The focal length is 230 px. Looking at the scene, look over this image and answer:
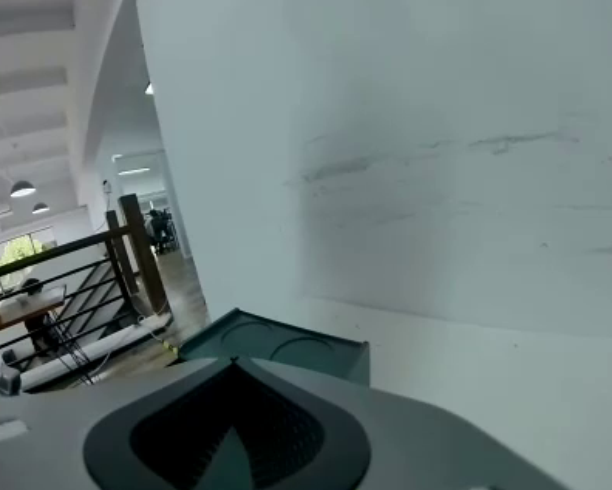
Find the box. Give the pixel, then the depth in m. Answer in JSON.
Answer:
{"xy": [286, 351], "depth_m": 0.299}

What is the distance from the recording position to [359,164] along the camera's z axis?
41.6 centimetres

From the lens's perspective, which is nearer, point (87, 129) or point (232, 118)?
point (232, 118)

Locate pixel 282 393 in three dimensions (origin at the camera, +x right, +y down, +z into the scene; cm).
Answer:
(-0.6, 5.3, 7.6)

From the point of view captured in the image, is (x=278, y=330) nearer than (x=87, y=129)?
Yes

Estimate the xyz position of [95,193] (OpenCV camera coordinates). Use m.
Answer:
(-3.766, -0.992, 3.083)

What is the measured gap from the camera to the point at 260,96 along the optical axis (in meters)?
0.47

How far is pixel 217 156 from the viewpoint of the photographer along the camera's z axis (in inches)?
24.30

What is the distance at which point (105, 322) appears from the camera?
1.73m

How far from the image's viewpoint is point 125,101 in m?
2.41

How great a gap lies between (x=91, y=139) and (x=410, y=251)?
120.32 inches

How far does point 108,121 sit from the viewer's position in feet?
5.25

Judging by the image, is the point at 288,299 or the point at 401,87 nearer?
the point at 401,87

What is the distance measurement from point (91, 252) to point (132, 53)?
1.83m

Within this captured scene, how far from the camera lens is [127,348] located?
5.091 feet

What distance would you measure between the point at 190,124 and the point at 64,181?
5309 millimetres

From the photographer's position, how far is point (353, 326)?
443 mm

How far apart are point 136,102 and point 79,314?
3.12m
